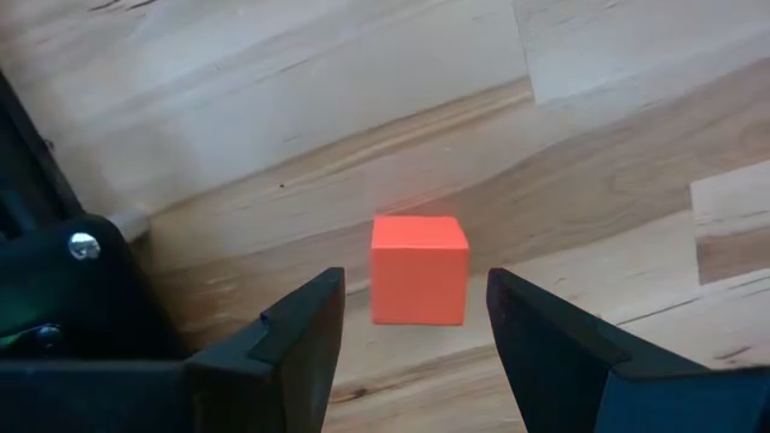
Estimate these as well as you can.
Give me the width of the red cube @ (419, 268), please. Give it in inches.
1.2 in

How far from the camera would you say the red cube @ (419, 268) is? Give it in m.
0.118 m

